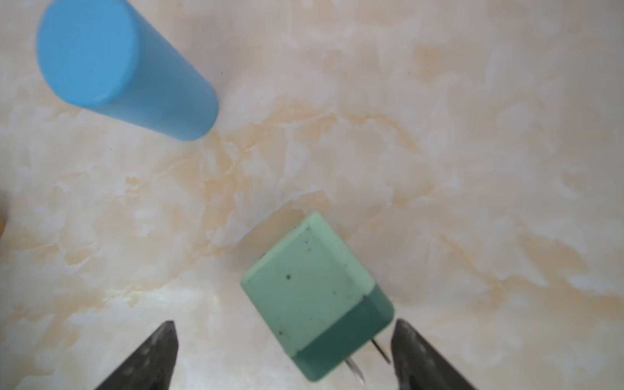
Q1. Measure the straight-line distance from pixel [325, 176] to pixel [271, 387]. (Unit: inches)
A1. Roughly 3.7in.

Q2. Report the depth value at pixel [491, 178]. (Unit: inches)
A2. Roughly 4.6in.

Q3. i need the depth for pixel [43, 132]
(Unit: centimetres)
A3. Roughly 11.5cm.

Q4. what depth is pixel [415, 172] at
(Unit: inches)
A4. Roughly 4.6in.

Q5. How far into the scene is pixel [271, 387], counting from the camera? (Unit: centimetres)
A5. Roughly 11.6cm.

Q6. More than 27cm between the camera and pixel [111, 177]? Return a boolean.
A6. False

